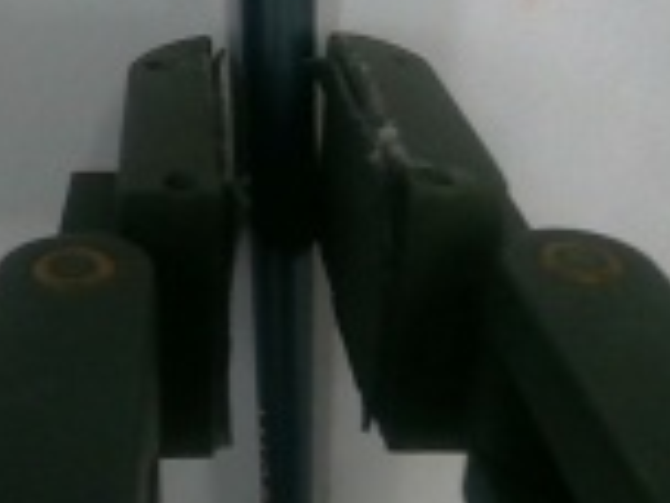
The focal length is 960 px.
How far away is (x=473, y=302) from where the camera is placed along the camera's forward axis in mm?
73

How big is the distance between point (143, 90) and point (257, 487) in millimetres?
56

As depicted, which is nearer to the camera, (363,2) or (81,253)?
(81,253)

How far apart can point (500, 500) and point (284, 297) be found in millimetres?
32

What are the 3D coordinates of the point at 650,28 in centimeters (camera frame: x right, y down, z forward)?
(3.4, -2.5, 10.9)

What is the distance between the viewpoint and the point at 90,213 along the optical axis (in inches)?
3.10

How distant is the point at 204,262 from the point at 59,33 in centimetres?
4.2

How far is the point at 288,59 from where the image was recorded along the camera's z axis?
91mm

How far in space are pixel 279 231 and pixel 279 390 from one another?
0.057 ft

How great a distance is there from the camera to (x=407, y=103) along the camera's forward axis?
0.265 ft

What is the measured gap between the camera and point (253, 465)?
4.61 inches

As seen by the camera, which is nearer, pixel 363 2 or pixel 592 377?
pixel 592 377

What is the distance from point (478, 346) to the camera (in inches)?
2.95

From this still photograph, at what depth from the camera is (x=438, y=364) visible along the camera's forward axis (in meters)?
0.076

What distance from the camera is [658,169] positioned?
0.373 ft

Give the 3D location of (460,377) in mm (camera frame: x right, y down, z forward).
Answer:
(9, 9, 76)

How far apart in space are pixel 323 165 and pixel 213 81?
0.014 metres

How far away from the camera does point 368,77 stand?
85 mm

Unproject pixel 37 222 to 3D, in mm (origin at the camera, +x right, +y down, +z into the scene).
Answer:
(-33, -3, 104)
